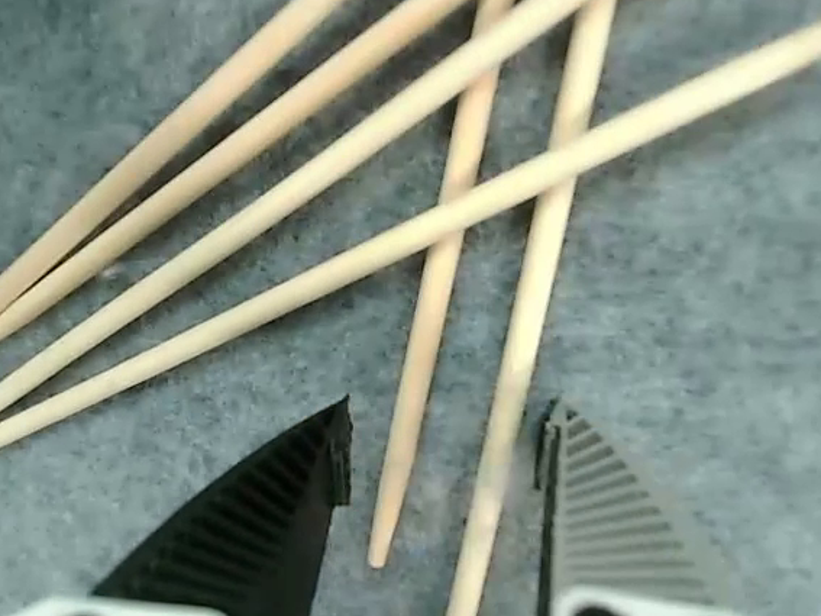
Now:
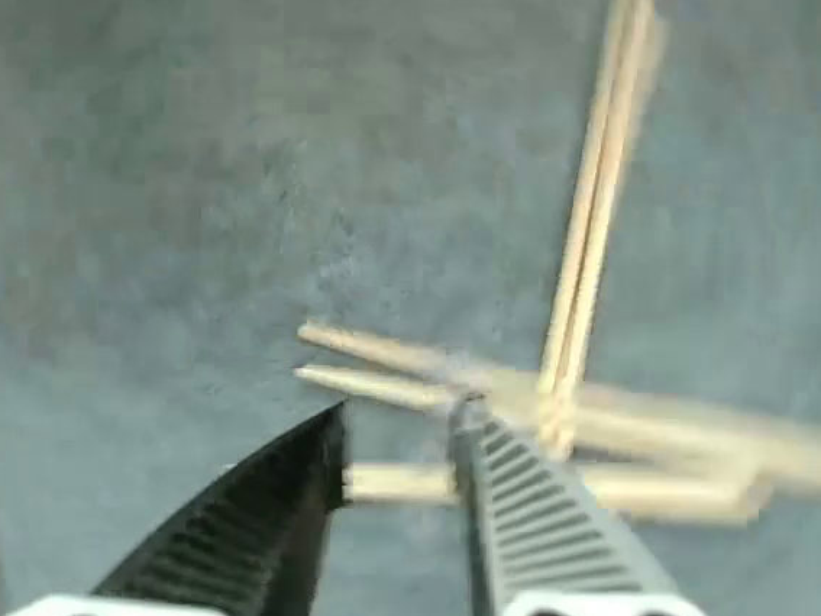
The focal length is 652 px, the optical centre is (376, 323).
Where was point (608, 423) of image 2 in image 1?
hidden
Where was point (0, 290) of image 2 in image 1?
out of view
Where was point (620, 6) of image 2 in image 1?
out of view
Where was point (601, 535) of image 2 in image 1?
on the gripper
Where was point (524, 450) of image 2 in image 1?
on the gripper
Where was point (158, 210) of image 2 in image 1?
out of view
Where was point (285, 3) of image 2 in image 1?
out of view
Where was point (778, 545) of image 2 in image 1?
out of view
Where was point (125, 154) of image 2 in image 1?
out of view
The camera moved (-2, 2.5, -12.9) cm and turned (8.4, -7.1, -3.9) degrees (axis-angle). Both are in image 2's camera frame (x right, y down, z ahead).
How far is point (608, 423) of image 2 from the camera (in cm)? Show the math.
In image 1: hidden, so can't triangulate
Depth by eye ≈ 22.1 cm
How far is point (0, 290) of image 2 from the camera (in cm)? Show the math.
In image 1: out of view, so can't triangulate
Depth by eye ≈ 31.0 cm
